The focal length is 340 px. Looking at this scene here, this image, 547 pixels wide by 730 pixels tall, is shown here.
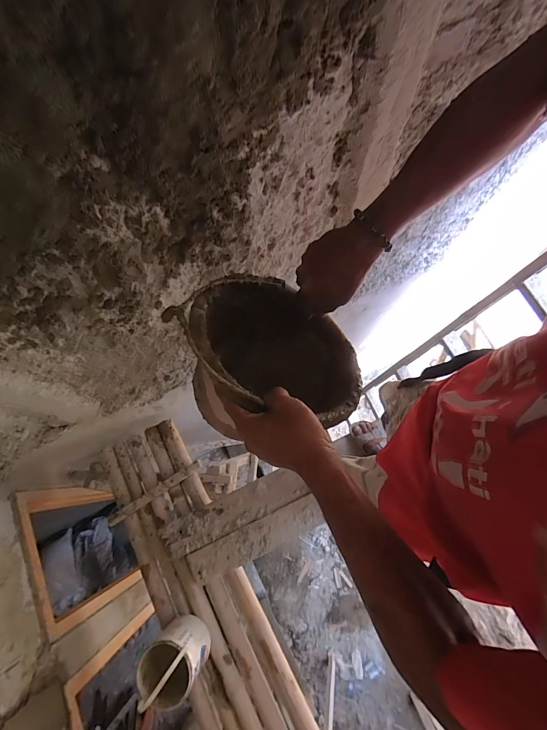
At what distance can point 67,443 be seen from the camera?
1464 millimetres

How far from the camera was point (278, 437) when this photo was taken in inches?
12.71

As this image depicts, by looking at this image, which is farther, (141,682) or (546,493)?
(141,682)

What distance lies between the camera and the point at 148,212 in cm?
59.2

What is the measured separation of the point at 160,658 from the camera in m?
1.141

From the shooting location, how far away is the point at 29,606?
1.120 meters

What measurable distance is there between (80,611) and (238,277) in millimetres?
1511

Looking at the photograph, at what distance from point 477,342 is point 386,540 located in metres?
2.671

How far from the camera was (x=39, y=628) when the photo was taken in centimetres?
110.9

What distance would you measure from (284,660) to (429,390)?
1.311 meters

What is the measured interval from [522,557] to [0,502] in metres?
1.554

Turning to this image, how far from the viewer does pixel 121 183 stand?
0.526m

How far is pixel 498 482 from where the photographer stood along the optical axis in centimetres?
23.5

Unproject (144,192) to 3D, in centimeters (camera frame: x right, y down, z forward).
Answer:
(-20.9, -28.1, 55.3)

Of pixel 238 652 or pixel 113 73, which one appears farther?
pixel 238 652

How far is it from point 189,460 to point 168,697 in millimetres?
742

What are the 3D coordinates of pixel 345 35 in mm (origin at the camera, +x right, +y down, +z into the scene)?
(100, -460, 477)

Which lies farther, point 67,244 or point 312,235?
point 312,235

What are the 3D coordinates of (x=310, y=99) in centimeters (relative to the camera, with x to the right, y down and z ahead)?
(5.8, -41.8, 53.7)

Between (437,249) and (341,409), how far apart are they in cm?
118.8

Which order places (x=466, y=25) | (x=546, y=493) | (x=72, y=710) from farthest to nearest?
(x=72, y=710) > (x=466, y=25) > (x=546, y=493)

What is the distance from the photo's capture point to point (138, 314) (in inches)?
32.58

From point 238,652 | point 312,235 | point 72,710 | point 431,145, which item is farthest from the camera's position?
point 238,652
